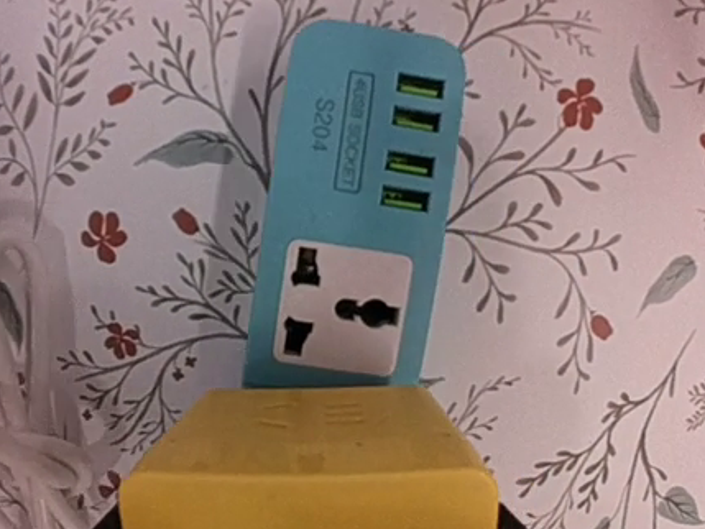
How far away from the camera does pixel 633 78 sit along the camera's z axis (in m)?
0.179

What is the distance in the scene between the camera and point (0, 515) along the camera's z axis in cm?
18.1

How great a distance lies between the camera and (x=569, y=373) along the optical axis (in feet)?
0.615

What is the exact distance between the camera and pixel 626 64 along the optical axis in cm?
17.9

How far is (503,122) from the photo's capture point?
0.178 m

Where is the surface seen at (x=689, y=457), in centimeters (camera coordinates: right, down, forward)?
(14.0, 8.0, 19.5)

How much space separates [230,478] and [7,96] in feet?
0.546

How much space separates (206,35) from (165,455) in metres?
0.139

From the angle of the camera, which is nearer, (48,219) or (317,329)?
(317,329)

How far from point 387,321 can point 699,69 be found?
158 mm

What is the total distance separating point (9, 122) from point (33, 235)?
0.042 meters

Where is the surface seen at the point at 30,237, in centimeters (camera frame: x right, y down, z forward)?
(-11.2, -0.9, 17.2)

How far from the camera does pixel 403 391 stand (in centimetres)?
12.2

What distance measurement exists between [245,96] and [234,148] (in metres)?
0.018

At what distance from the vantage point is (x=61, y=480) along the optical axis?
18.1cm

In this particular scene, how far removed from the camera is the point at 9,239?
0.564 ft

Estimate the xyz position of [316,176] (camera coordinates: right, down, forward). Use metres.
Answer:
(-0.009, -0.023, 0.145)

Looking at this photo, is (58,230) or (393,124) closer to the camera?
(393,124)

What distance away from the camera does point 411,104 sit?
0.145 meters

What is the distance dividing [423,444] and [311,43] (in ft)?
0.347

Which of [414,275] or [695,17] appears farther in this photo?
[695,17]
